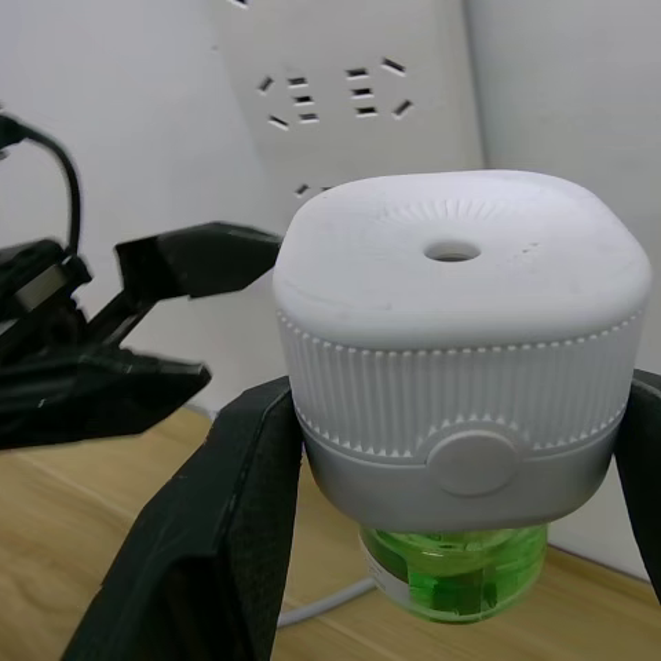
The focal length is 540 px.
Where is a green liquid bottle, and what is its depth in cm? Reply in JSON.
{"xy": [449, 563], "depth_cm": 9.2}
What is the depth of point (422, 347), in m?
0.07
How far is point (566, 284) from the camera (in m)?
0.07
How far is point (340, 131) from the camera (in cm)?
19.5
